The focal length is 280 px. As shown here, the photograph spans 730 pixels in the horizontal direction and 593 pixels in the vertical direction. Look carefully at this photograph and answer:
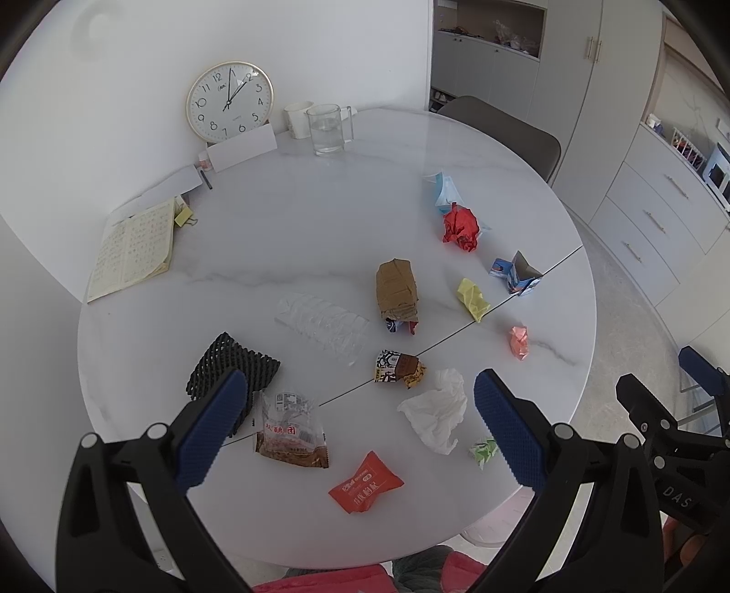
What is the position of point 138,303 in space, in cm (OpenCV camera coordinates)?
(-46.2, 1.1, 45.4)

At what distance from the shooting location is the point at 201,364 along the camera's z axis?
0.358 m

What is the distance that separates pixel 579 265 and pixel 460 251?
0.272 m

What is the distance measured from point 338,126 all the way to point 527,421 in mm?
720

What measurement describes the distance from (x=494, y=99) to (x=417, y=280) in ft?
7.262

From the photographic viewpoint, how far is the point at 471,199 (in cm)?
54.5

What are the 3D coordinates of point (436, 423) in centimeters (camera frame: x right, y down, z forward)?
(9.5, 15.8, 31.9)

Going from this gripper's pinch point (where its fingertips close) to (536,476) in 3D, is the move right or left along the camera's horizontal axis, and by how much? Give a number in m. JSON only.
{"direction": "right", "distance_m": 0.052}

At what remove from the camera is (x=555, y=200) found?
1.806ft

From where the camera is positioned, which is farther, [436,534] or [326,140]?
[326,140]

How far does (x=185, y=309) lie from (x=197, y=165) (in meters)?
0.552

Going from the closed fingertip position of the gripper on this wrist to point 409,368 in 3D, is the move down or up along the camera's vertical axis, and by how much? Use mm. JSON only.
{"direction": "down", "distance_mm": 55}

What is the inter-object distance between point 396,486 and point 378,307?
10.02 inches

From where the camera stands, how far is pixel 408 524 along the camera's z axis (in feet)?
0.849

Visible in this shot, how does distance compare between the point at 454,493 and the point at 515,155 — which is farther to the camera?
the point at 515,155

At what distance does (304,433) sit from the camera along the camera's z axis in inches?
11.30

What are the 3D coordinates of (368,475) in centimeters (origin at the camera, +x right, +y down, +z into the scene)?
(1.0, 20.5, 27.9)

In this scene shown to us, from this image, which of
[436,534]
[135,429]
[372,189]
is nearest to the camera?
[436,534]

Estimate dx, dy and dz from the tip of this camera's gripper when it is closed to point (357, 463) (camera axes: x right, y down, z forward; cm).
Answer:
(-0.3, 17.1, 17.7)

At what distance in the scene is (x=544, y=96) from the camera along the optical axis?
49.17 inches

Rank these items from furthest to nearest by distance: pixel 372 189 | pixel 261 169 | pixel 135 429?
pixel 261 169 → pixel 372 189 → pixel 135 429

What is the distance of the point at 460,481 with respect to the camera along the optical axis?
11.19 inches

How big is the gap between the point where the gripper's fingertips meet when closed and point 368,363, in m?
0.253

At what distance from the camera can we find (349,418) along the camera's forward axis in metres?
0.339

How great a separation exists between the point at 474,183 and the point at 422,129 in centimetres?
30.2

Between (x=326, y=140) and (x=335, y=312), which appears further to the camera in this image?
(x=326, y=140)

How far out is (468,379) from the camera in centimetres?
35.5
